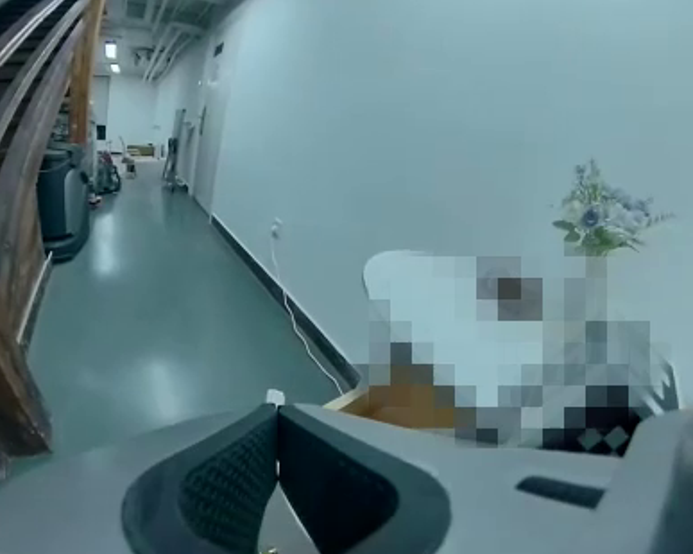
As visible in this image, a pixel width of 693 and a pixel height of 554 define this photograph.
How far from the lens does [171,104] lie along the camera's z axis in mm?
3080

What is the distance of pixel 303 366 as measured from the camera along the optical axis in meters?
1.214

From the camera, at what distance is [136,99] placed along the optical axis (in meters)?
2.902

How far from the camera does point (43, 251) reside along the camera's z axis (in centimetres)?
88.0

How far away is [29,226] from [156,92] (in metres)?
3.914

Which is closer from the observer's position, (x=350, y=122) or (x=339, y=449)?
(x=339, y=449)

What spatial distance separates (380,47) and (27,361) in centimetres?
191.4

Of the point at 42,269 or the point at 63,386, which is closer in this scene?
the point at 63,386

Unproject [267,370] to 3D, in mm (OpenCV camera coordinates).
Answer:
(-330, 413, 1109)

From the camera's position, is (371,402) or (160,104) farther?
(160,104)

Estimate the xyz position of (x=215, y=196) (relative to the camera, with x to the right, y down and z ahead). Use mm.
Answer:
(-1190, -772, 2252)

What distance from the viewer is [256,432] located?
81mm

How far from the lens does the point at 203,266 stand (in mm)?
1655

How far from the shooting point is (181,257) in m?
1.655

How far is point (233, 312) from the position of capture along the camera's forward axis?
136.0cm

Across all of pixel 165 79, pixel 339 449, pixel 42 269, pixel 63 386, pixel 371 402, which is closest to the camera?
pixel 339 449

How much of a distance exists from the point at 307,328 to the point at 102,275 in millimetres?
1261

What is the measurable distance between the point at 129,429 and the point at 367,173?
1.283 m

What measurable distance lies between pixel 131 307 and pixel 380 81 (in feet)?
5.089

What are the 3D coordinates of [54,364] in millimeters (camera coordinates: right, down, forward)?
(-1091, 359, 623)

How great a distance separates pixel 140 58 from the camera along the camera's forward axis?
2645 millimetres

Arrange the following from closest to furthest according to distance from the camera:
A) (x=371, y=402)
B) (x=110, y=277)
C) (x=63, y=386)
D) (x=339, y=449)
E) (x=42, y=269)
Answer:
(x=339, y=449), (x=371, y=402), (x=63, y=386), (x=42, y=269), (x=110, y=277)

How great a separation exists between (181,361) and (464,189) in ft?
4.001
